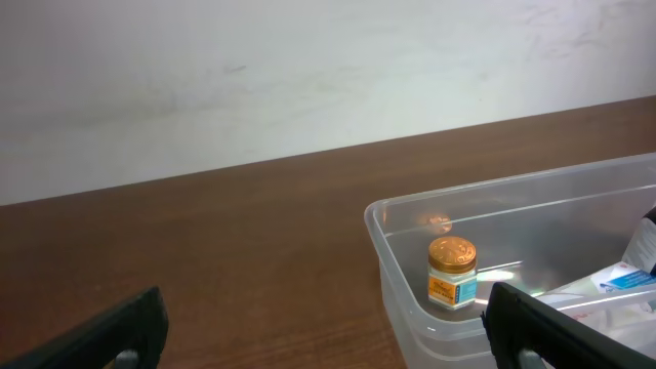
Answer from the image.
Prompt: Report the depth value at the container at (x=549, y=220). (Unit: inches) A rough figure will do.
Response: 12 inches

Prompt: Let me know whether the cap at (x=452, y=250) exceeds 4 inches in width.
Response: No

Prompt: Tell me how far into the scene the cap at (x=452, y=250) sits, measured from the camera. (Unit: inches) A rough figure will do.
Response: 11 inches

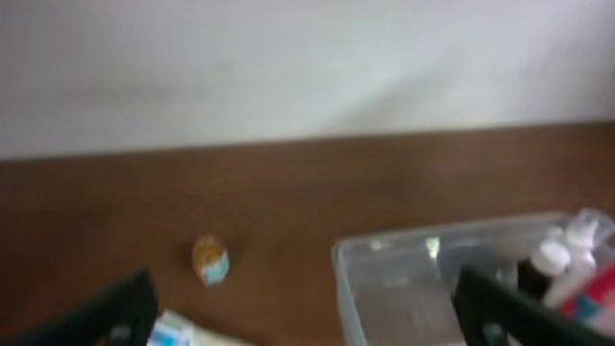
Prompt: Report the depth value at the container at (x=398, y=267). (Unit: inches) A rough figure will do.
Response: 16 inches

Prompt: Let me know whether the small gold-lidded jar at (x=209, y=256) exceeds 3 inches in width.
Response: No

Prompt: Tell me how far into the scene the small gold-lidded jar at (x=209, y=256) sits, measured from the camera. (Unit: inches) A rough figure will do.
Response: 16 inches

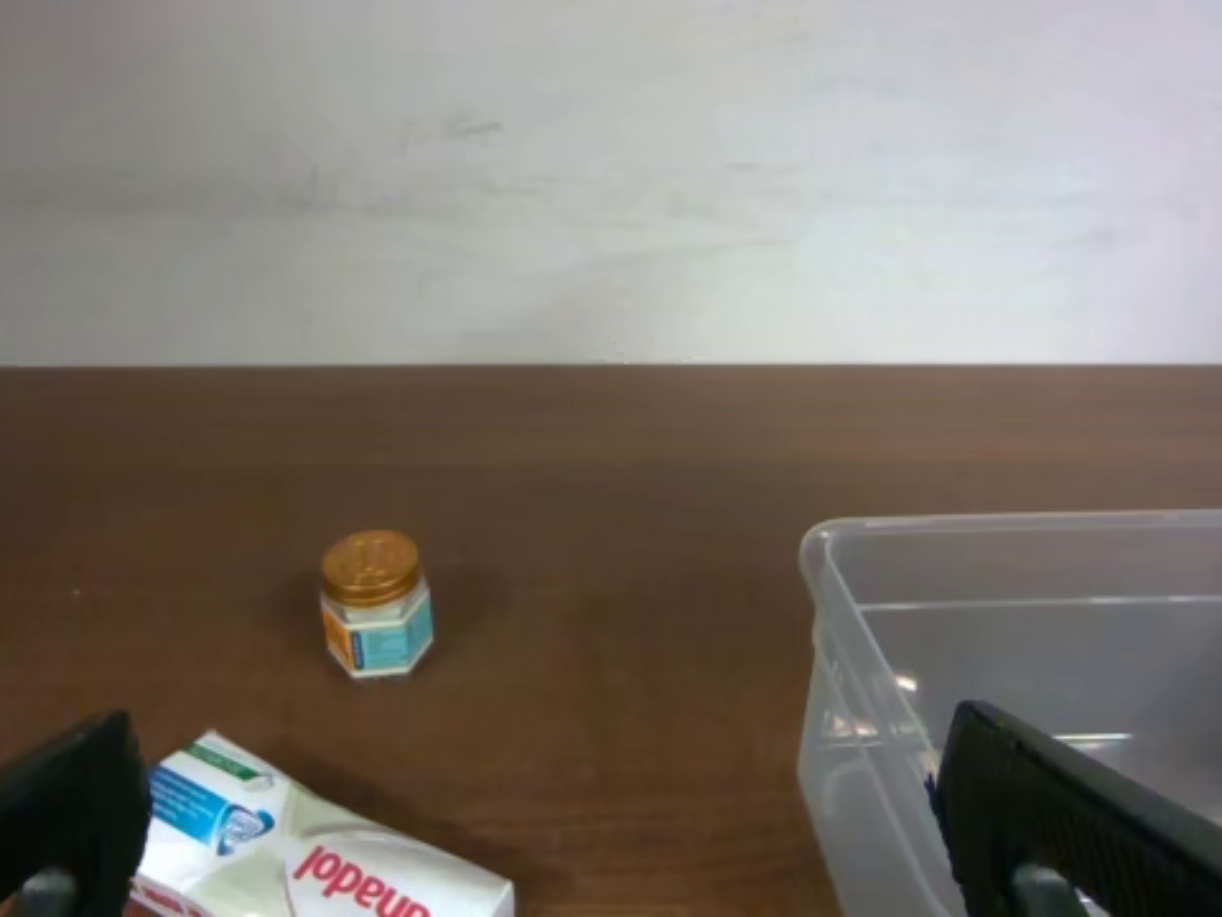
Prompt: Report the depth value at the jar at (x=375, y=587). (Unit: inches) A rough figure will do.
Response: 13 inches

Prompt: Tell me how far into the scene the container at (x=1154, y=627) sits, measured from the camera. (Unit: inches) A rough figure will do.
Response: 11 inches

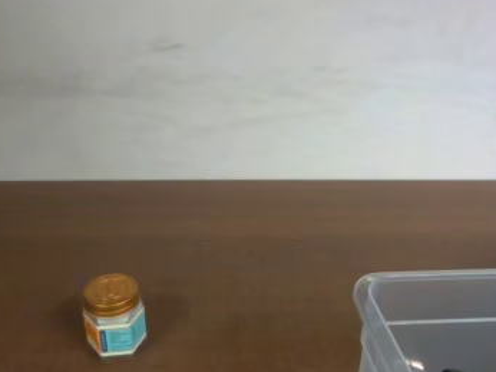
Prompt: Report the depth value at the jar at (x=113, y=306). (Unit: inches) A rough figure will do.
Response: 13 inches

